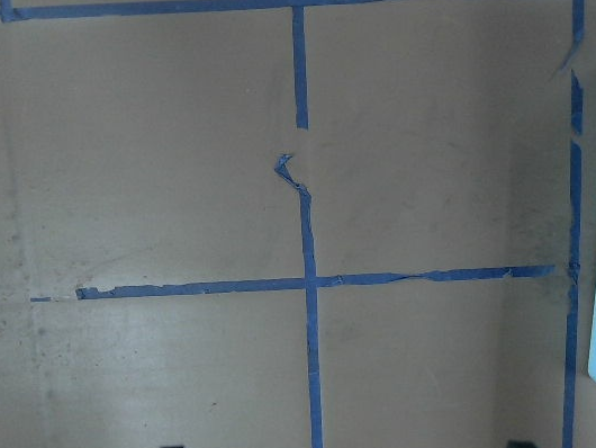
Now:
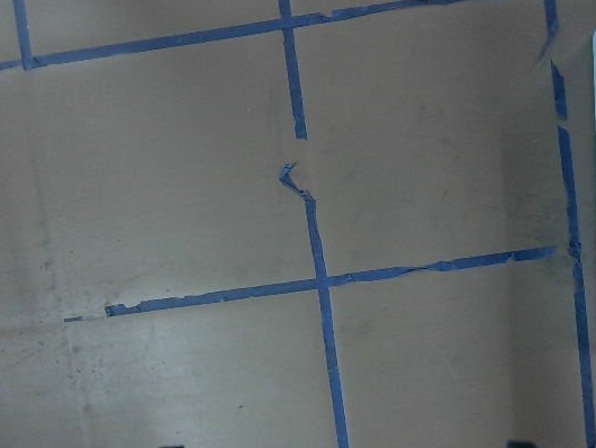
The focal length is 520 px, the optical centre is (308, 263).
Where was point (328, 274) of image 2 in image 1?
[318, 274]
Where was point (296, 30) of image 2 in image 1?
[306, 9]
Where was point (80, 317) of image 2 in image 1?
[48, 298]
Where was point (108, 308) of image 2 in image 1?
[79, 291]
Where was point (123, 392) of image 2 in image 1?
[90, 380]
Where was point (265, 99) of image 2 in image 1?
[267, 81]
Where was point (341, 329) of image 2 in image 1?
[326, 332]
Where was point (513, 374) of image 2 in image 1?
[497, 391]
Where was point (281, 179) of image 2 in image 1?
[277, 169]
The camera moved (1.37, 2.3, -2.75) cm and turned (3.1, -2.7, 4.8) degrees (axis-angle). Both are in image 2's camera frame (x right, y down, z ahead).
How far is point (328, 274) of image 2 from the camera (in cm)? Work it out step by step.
Match in image 1: (318, 274)
Lens distortion: small
Without the rotation = (318, 274) rotated by (-3.1, 2.7, -4.8) degrees = (345, 300)
Parallax in y = 300 - 274 = 26 px
Pixels from centre = 300 - 263 = 37 px
Depth = (focal length * move down - pixels from centre * move ahead) / parallax = (520 * 2.3 - 37 * (-2.75)) / 26 = (1196 - (-101.75)) / 26 = 1297.75 / 26 = 49.9 cm
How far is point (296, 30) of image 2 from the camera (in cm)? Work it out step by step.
Match in image 1: (306, 9)
Lens distortion: small
Without the rotation = (306, 9) rotated by (-3.1, 2.7, -4.8) degrees = (311, 43)
Parallax in x = 311 - 296 = 15 px
Pixels from centre = 311 - 308 = 3 px
Depth = (focal length * move right - pixels from centre * move ahead) / parallax = (520 * 1.37 - 3 * (-2.75)) / 15 = (712.4 - (-8.25)) / 15 = 720.65 / 15 = 48.0 cm
